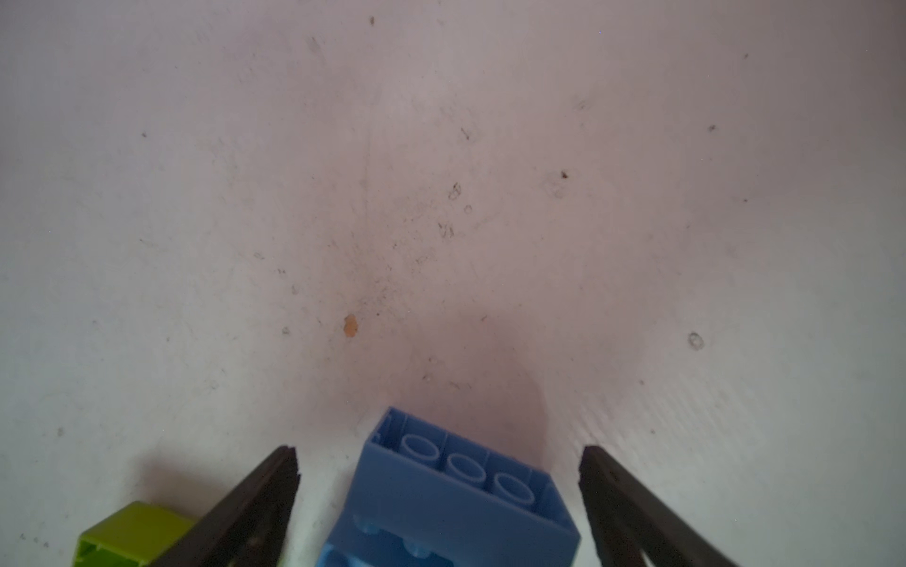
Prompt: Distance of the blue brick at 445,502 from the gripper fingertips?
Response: 0.4 in.

